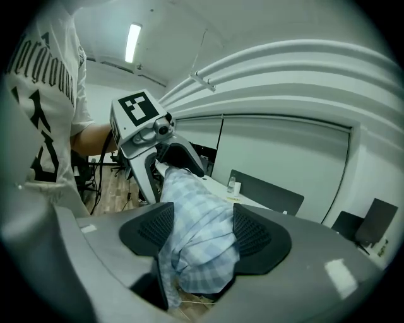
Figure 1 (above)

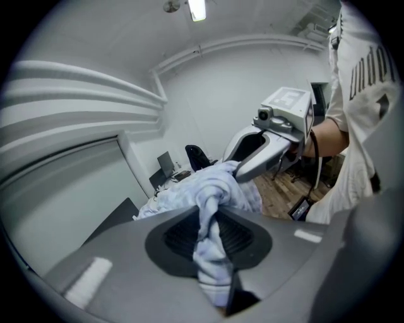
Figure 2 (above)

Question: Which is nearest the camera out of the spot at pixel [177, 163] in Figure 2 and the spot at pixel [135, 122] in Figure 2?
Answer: the spot at pixel [135, 122] in Figure 2

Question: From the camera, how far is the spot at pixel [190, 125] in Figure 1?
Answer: approx. 2.20m

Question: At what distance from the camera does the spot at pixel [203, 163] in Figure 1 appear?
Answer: approx. 1.45m

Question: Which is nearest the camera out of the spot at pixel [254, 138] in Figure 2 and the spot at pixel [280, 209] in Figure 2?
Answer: the spot at pixel [254, 138] in Figure 2

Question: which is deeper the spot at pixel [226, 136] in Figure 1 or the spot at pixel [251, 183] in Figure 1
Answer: the spot at pixel [226, 136] in Figure 1

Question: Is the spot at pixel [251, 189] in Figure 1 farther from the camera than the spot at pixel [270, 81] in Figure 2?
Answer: no

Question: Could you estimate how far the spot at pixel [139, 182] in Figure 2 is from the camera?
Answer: approx. 1.32m

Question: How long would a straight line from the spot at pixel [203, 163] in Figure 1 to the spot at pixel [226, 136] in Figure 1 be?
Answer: approx. 0.58m

